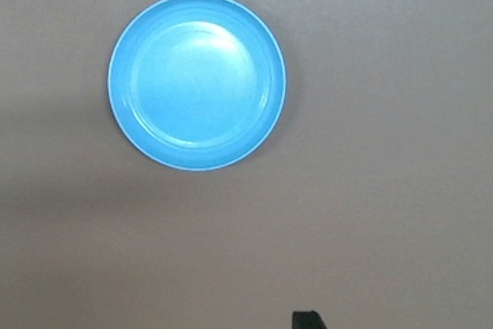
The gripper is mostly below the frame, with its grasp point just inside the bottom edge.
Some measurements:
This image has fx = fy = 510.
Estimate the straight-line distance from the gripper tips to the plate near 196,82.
43.8cm
